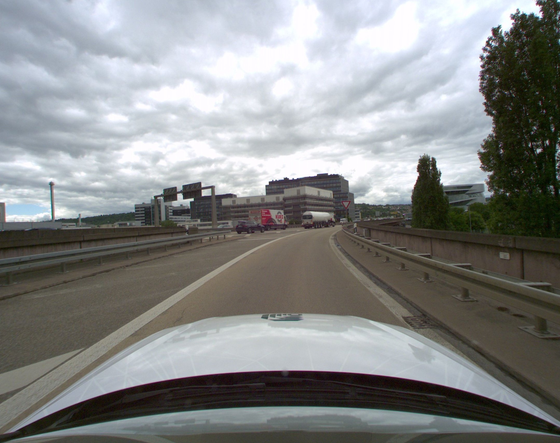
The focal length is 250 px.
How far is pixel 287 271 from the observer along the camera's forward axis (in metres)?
7.63

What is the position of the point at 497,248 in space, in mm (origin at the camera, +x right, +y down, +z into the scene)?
(4287, 516, 5000)

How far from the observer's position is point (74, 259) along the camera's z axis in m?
7.27

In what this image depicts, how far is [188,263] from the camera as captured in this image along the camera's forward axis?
9.28 m

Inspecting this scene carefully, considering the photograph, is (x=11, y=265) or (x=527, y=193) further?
(x=527, y=193)

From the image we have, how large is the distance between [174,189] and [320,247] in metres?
36.7

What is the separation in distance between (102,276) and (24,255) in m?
2.26

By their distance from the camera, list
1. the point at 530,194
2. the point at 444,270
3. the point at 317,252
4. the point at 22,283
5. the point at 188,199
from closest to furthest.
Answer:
the point at 444,270
the point at 22,283
the point at 317,252
the point at 530,194
the point at 188,199

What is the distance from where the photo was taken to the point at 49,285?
5957 millimetres

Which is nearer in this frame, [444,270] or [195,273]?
[444,270]

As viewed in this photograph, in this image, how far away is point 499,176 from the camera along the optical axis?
15800mm

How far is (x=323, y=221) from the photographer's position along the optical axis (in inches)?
2104

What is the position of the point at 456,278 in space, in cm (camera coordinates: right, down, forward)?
(289, 92, 416)

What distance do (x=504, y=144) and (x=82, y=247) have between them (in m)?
22.7

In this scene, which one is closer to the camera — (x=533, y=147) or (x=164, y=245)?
(x=164, y=245)

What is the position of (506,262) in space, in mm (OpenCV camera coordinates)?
(4273, 769, 4792)

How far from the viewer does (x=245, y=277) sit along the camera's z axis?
683cm

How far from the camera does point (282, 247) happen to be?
1423cm

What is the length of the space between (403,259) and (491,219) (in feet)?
58.3

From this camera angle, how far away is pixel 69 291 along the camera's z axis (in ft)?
18.7

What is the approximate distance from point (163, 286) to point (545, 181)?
67.6 feet

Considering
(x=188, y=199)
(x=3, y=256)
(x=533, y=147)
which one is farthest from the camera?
(x=188, y=199)

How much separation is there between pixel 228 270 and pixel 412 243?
20.9 ft
